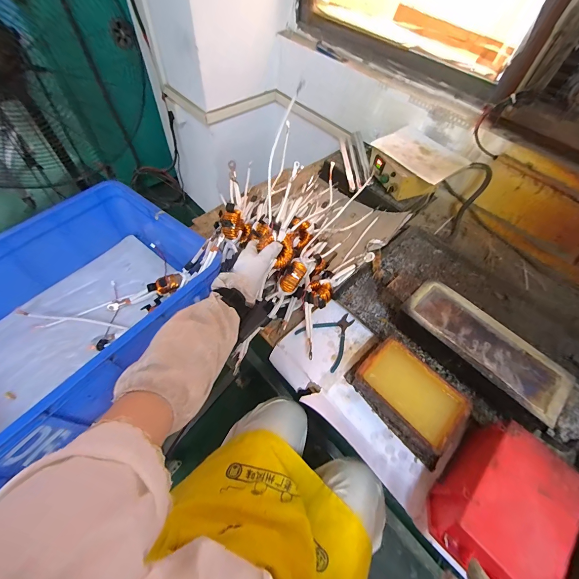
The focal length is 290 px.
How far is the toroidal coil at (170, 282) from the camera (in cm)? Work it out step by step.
Opposite edges: (154, 284), (183, 278)
Real size across the view ≈ 7.4 cm
Apparent size = √((183 − 154)² + (284 − 278)²) = 30 px
Distance from the camera = focal length × real size ÷ apparent size = 290 × 7.4 ÷ 30 = 71.5 cm
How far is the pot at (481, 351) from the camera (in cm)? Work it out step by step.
Opposite edges: (417, 288), (565, 406)
Real size across the view ≈ 42.7 cm
Apparent size = √((565 − 417)² + (406 − 288)²) = 189 px
Distance from the camera = focal length × real size ÷ apparent size = 290 × 42.7 ÷ 189 = 65.5 cm
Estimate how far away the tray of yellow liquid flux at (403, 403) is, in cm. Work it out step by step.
Opposite edges: (364, 358), (453, 451)
Real size across the view ≈ 26.6 cm
Apparent size = √((453 − 364)² + (451 − 358)²) = 129 px
Distance from the camera = focal length × real size ÷ apparent size = 290 × 26.6 ÷ 129 = 59.8 cm
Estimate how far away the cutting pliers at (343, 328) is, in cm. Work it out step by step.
Opposite edges: (296, 330), (335, 371)
Real size across the view ≈ 13.7 cm
Apparent size = √((335 − 296)² + (371 − 330)²) = 57 px
Distance from the camera = focal length × real size ÷ apparent size = 290 × 13.7 ÷ 57 = 69.7 cm
